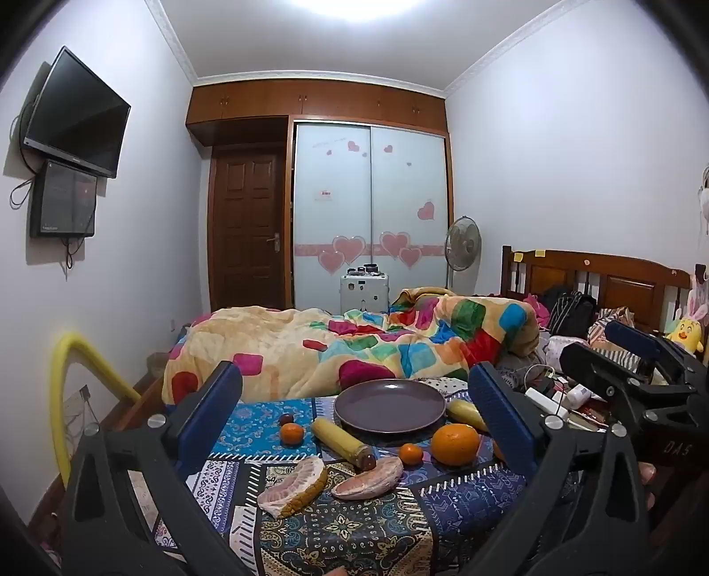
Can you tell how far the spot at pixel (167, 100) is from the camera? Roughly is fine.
The distance between the lens and the spot at pixel (167, 100) is 1.38 m.

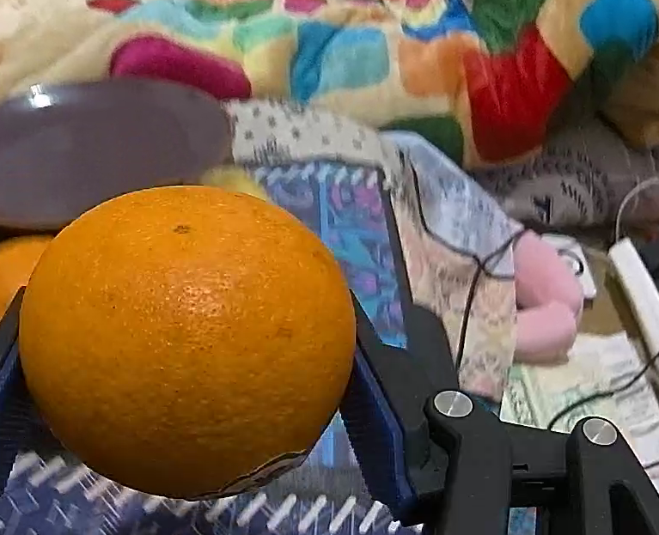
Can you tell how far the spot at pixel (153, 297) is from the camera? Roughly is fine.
The distance between the lens and the spot at pixel (153, 297) is 0.07 m.

